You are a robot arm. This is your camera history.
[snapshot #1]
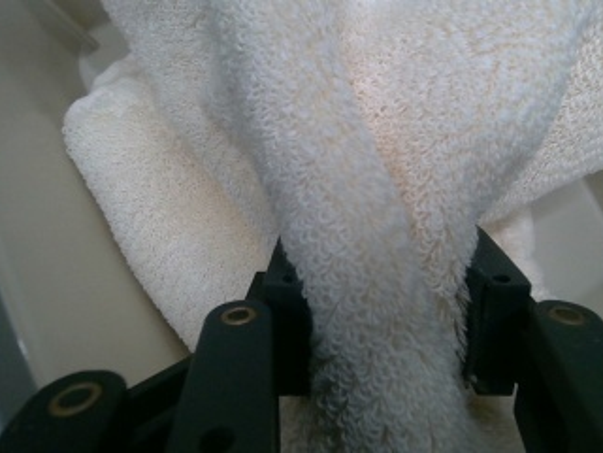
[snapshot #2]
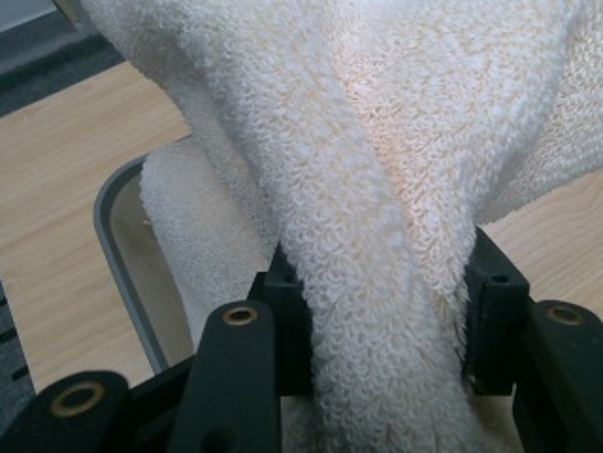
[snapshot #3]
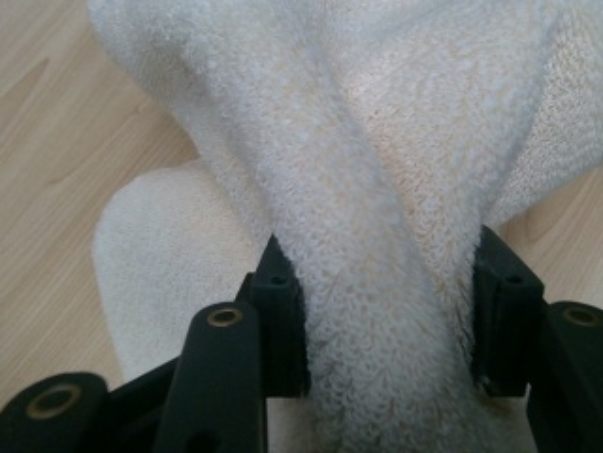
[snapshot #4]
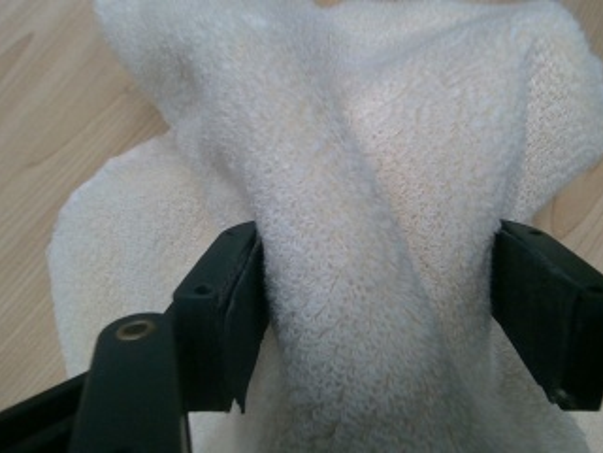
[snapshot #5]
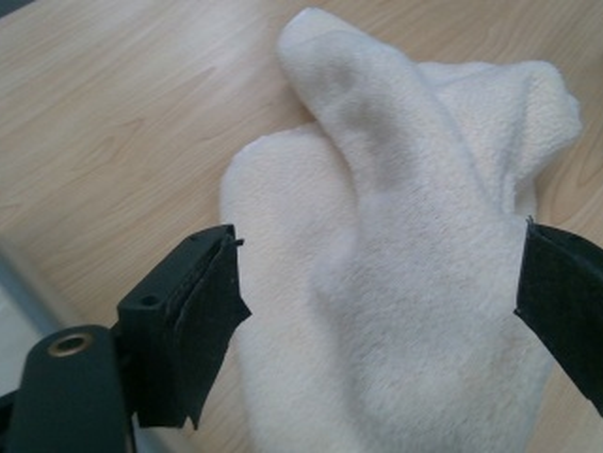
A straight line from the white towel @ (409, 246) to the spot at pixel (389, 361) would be 46mm long.
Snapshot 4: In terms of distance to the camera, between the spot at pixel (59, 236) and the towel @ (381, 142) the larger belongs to the spot at pixel (59, 236).
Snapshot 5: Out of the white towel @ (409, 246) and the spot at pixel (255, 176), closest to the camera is the white towel @ (409, 246).
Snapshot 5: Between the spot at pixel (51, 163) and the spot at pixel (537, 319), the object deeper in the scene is the spot at pixel (51, 163).
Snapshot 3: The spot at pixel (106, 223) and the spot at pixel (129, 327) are 50mm apart.
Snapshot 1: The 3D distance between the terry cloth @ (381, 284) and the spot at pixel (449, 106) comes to 40mm.
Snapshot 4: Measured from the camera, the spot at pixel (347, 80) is 110mm away.
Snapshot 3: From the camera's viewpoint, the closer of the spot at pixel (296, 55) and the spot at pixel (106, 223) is the spot at pixel (296, 55).
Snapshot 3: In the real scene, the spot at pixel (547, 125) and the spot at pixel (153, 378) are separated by 101mm, point to point.
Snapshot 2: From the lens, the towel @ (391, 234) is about 76mm away.
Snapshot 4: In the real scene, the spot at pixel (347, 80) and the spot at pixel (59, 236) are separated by 143mm, point to point.
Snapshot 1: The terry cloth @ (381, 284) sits 74mm from the camera.
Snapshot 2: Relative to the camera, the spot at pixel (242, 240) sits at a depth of 125mm.
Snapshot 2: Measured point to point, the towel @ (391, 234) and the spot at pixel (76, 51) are 1436mm apart.
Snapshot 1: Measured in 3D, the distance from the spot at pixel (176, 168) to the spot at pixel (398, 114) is 80mm.
